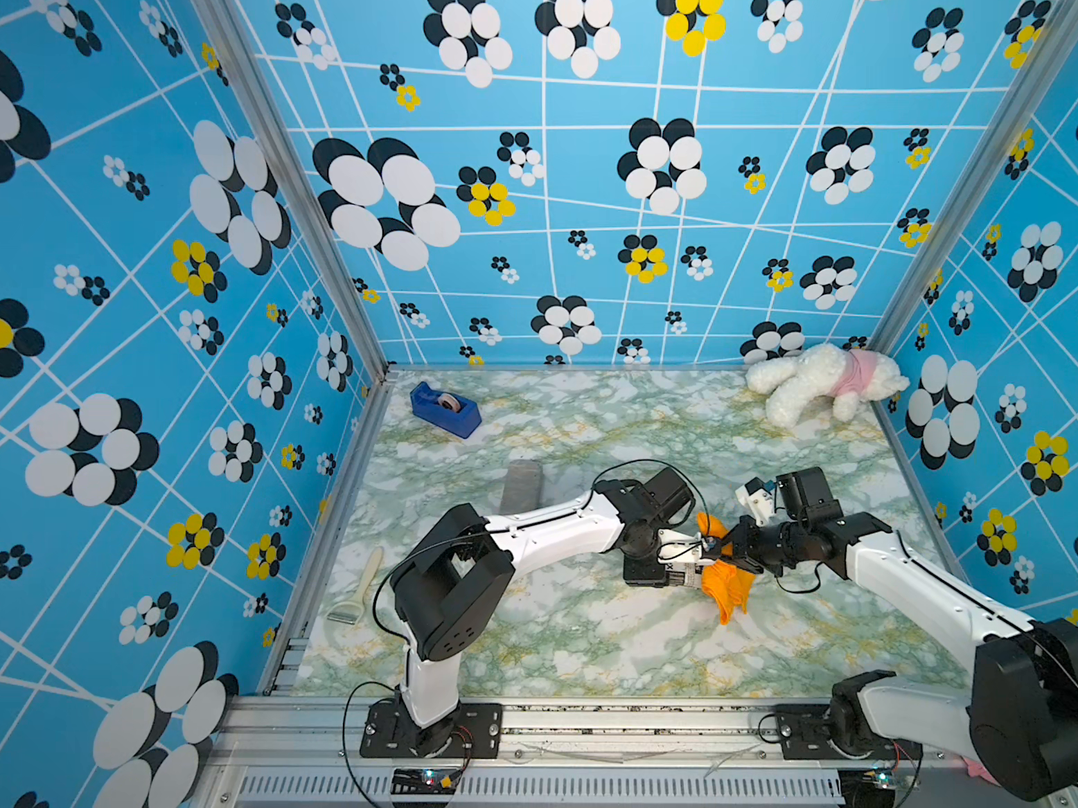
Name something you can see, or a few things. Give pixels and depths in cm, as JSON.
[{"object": "white plush toy pink shirt", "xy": [846, 377], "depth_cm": 108.1}, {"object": "aluminium frame rail front", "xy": [555, 753], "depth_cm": 73.7}, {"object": "blue tape dispenser", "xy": [460, 417], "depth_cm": 106.6}]
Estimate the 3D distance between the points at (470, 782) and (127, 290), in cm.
77.1
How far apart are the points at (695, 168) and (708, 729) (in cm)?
92.4
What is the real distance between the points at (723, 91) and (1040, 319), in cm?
61.6
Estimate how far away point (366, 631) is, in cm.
84.8
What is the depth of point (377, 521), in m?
0.977
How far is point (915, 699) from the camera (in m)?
0.559
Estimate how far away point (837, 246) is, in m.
1.012
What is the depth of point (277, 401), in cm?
89.0
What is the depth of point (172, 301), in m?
0.669
